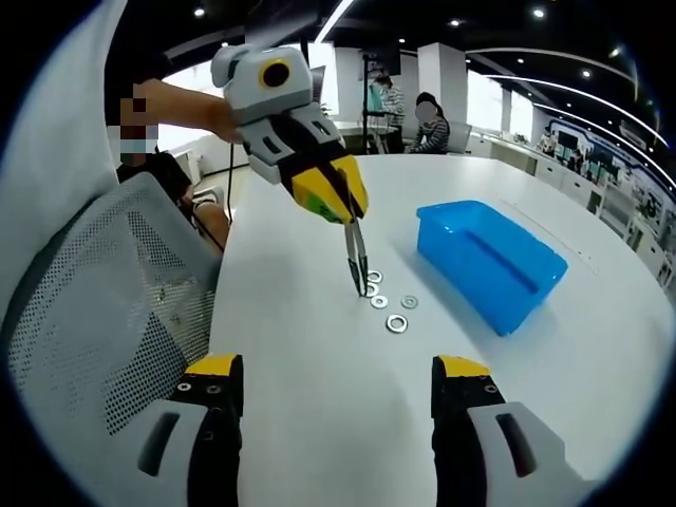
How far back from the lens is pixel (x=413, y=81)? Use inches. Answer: approx. 130.5 inches
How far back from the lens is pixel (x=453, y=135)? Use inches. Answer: approx. 72.7 inches
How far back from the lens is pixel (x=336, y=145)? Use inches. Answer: approx. 6.4 inches
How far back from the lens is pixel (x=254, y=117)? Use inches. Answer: approx. 6.1 inches
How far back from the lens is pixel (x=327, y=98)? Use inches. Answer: approx. 136.8 inches
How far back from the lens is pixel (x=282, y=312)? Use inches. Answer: approx. 7.8 inches
